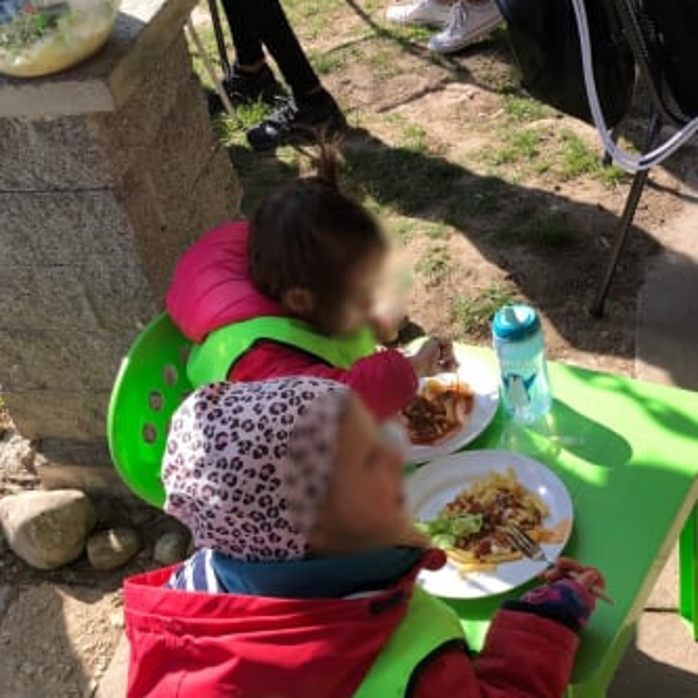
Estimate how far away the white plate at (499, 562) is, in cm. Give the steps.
Opposite edges: (410, 509), (574, 509)
True size ≈ 28.3 cm
Size in pixels = 574 - 410 = 164 px
Focal length ≈ 1040 px
Distance from the camera = focal length · true size / size in pixels = 1040 · 28.3 / 164 = 179.5 cm
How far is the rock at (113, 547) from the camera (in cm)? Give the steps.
Opposite edges: (85, 549), (140, 549)
True size ≈ 15.7 cm
Size in pixels = 140 - 85 = 55 px
Distance from the camera = focal length · true size / size in pixels = 1040 · 15.7 / 55 = 296.9 cm
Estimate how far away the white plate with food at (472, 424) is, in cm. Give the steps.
Opposite edges: (462, 347), (433, 460)
True size ≈ 22.4 cm
Size in pixels = √((462 - 433)² + (460 - 347)²) = 117 px
Distance from the camera = focal length · true size / size in pixels = 1040 · 22.4 / 117 = 199.1 cm
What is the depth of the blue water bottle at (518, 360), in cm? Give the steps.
Opposite edges: (515, 303), (533, 429)
True size ≈ 23.7 cm
Size in pixels = √((533 - 515)² + (429 - 303)²) = 127 px
Distance from the camera = focal length · true size / size in pixels = 1040 · 23.7 / 127 = 194.1 cm
